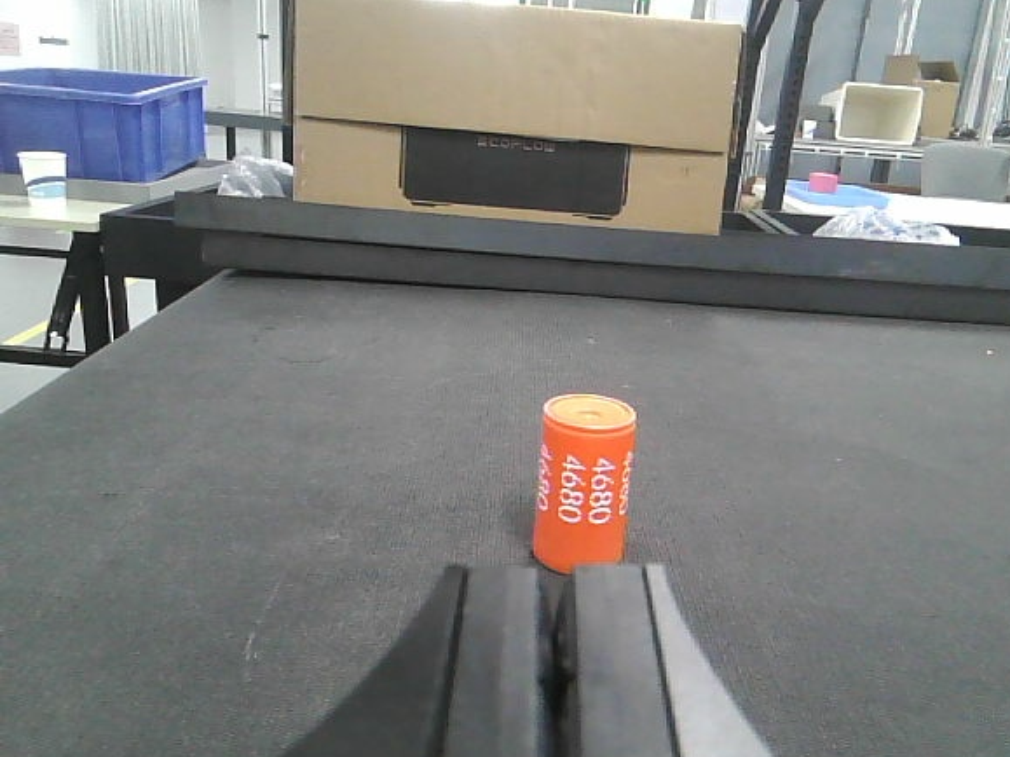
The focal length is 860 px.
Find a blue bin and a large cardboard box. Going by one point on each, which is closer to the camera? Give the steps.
Blue bin: pixel (105, 119), depth ≈ 142.7 cm
Large cardboard box: pixel (515, 112), depth ≈ 89.4 cm
Compare the depths: 89.4 < 142.7
Closer: large cardboard box
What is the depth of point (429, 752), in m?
0.07
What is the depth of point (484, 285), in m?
0.93
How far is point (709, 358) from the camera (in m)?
0.77
